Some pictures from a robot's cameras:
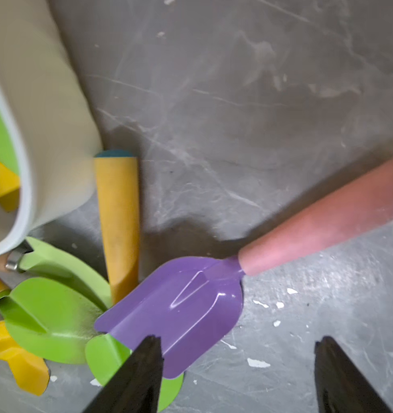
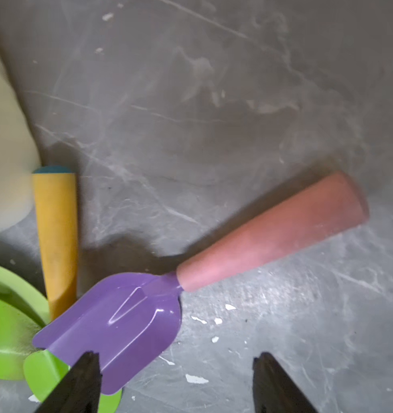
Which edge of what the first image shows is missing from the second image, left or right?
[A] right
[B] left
B

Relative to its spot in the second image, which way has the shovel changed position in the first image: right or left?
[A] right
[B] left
A

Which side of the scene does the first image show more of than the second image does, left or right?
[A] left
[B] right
A

